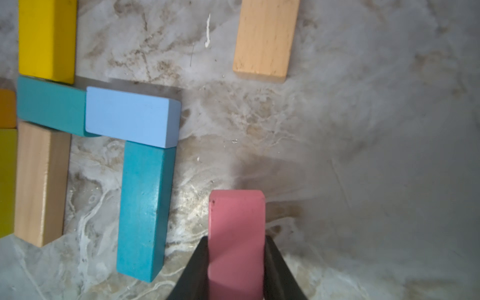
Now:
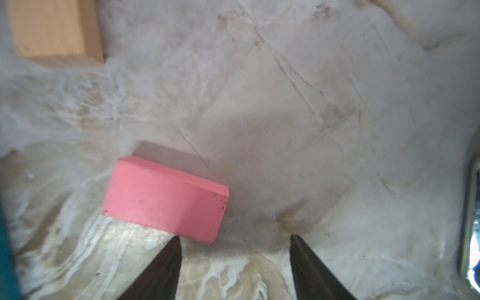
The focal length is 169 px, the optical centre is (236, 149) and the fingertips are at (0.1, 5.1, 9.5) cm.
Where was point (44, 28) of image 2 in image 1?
[259, 51]
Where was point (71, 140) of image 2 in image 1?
[235, 140]
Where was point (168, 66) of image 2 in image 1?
[341, 97]
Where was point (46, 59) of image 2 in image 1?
[246, 74]
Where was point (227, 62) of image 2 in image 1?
[408, 105]
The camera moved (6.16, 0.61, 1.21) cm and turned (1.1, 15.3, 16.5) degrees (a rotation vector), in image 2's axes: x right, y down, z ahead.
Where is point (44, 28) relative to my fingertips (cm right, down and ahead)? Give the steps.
Same point in image 1: (259, 51)
Lens distortion: small
Without the rotation = (259, 51) rotated by (-1.1, -15.3, -16.5) degrees = (185, 57)
Shift in x = 185 - 44 = 141 px
Pixels from centre = 185 - 236 = -51 px
Depth = (focal length * move right - pixels from centre * move ahead) / shift = (169 * 6.16 - (-51) * 1.21) / 141 = (1041.04 - (-61.71)) / 141 = 1102.75 / 141 = 7.8 cm
Right of the camera ~ -8.9 cm
Down from the camera ~ -5.2 cm
From the fingertips = (right, down, depth) - fingertips = (-8.9, -5.2, 7.8) - (0.1, 5.1, 9.5) = (-9.0, -10.3, -1.7) cm
Between the fingers? no
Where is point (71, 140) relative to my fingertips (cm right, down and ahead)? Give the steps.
Same point in image 1: (235, 140)
Lens distortion: small
Without the rotation = (235, 140) rotated by (-1.1, -15.3, -16.5) degrees = (187, 150)
Shift in x = 187 - 71 = 116 px
Pixels from centre = 187 - 236 = -49 px
Depth = (focal length * move right - pixels from centre * move ahead) / shift = (169 * 6.16 - (-49) * 1.21) / 116 = (1041.04 - (-59.29)) / 116 = 1100.33 / 116 = 9.5 cm
Right of the camera = (x - centre x) * depth / focal length = (71 - 236) * 9.5 / 169 = -9.3 cm
Down from the camera = (y - centre y) * depth / focal length = (140 - 149) * 9.5 / 169 = -0.5 cm
From the fingertips = (right, down, depth) - fingertips = (-9.3, -0.5, 9.5) - (0.1, 5.1, 9.5) = (-9.4, -5.6, 0.0) cm
Between the fingers? no
